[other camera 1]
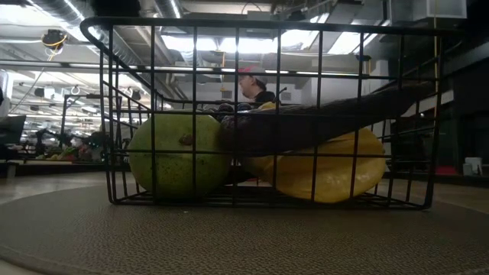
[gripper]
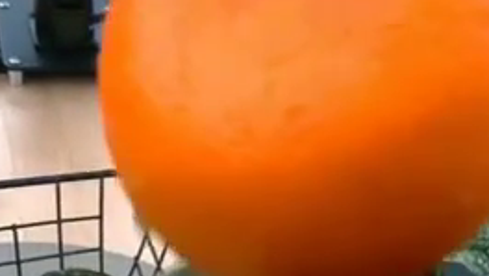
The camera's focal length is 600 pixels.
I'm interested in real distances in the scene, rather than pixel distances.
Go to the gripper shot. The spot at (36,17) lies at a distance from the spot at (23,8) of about 49 millimeters.
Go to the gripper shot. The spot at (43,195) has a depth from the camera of 553 millimeters.
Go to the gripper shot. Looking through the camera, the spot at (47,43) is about 667 millimeters away.
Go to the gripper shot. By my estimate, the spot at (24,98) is 651 millimeters from the camera.
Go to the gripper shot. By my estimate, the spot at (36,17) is 667 millimeters from the camera.
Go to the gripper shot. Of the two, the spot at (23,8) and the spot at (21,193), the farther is the spot at (23,8).
